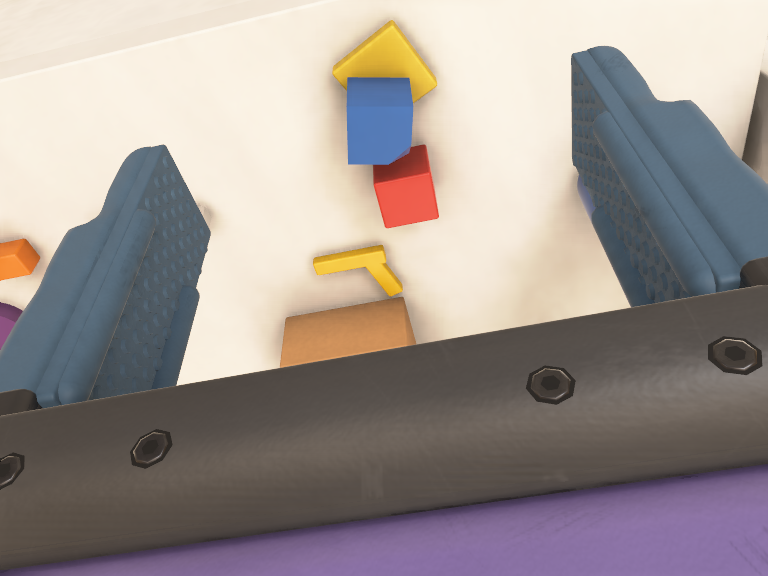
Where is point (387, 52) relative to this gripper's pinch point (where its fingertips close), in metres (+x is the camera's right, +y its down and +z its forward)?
(0.005, -0.115, 0.235)

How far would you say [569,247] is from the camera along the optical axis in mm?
513

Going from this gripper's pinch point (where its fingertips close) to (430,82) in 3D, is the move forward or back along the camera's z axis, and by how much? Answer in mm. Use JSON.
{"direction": "forward", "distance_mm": 250}

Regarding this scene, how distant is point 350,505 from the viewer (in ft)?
0.187

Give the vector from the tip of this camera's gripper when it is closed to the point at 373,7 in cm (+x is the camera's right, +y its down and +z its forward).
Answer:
(-0.4, -14.0, 22.8)

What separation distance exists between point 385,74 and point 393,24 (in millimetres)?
31

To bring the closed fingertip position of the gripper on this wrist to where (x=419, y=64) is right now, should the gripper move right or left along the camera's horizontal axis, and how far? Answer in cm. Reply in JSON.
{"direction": "right", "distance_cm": 2.5}

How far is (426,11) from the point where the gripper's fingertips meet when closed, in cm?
27.1

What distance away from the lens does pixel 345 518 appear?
0.057m

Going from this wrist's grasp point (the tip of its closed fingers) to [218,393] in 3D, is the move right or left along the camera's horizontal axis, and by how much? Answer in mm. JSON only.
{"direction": "left", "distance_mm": 16}

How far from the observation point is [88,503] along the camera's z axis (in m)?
0.064

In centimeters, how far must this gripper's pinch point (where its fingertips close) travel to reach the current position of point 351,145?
24.2

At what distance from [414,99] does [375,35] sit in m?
0.048

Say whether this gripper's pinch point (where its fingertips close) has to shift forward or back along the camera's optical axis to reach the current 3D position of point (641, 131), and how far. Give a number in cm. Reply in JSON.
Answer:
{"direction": "back", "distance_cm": 4.2}

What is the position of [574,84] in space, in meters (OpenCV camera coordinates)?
(0.042, -0.044, 0.134)

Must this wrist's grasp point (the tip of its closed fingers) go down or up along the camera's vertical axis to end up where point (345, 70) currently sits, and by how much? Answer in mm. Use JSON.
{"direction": "up", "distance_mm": 106}

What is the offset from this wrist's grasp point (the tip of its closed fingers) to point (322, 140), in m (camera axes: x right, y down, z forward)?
(-0.041, -0.072, 0.289)

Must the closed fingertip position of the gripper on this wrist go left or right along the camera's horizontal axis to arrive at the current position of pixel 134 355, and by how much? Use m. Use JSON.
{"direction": "left", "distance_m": 0.044}

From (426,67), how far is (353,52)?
0.157 feet

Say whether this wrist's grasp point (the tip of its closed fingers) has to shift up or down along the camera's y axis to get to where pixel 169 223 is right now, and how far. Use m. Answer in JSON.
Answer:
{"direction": "down", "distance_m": 0.019}
